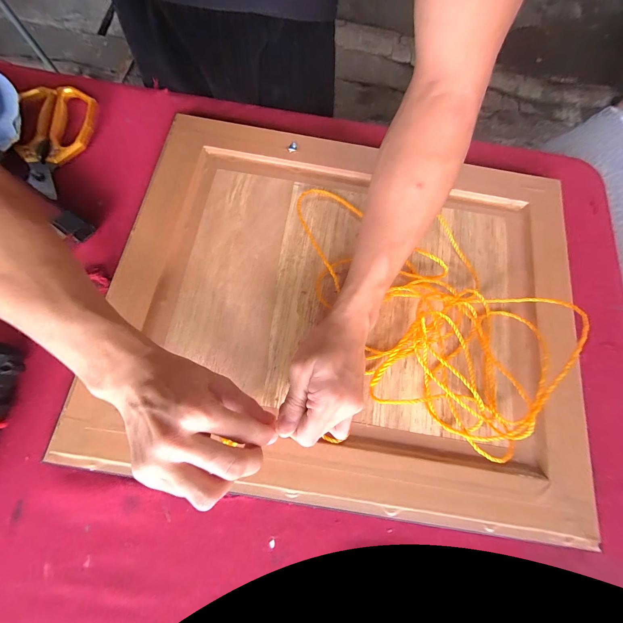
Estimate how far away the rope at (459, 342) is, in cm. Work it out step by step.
Edge pixels: (297, 197), (565, 377)
Actual size across the view ≈ 33.4 cm
Apparent size = √((565 - 297)² + (377 - 197)²) = 323 px
Focal length ≈ 270 px
Depth = focal length · actual size / apparent size = 270 · 33.4 / 323 = 27.9 cm
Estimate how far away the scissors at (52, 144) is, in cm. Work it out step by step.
Edge pixels: (56, 87), (56, 199)
Actual size across the view ≈ 14.2 cm
Apparent size = 199 - 87 = 112 px
Depth = focal length · actual size / apparent size = 270 · 14.2 / 112 = 34.2 cm
